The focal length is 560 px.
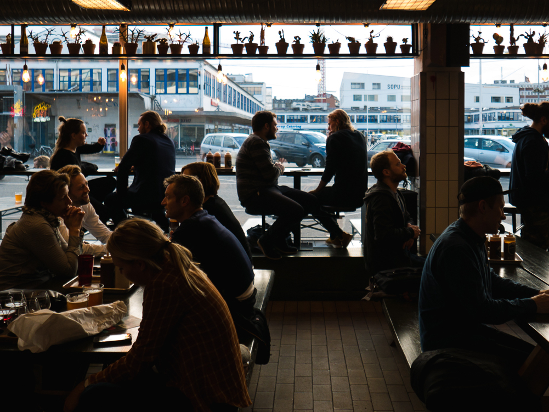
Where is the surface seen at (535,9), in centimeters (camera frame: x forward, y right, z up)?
(477, 229, 172)

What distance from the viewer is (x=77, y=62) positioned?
6378mm

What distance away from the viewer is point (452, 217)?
6.17 meters

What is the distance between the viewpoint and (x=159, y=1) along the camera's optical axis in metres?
4.93

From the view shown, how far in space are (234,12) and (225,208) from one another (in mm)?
2319

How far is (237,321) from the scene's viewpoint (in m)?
2.80

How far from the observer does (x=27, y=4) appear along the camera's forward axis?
4980mm

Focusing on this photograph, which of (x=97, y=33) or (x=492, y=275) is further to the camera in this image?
(x=97, y=33)

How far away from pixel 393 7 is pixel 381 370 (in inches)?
116

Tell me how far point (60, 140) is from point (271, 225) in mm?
2084

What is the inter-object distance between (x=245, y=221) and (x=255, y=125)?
152cm

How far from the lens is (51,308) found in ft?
8.16

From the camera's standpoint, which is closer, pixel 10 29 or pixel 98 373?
pixel 98 373

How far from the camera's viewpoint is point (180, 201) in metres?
2.93

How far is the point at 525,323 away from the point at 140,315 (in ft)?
5.29

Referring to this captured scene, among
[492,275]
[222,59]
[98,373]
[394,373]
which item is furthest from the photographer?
[222,59]

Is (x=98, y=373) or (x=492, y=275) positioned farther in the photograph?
(x=492, y=275)

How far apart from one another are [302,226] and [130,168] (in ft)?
5.85

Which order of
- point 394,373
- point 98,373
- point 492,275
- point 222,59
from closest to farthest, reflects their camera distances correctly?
point 98,373
point 492,275
point 394,373
point 222,59

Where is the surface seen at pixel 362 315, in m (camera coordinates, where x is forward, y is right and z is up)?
(4.82, 0.76, -0.94)

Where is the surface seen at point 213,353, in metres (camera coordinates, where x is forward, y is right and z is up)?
(2.03, -0.21, -0.52)

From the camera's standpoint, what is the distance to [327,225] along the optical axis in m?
5.56

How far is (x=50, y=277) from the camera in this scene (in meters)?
3.09
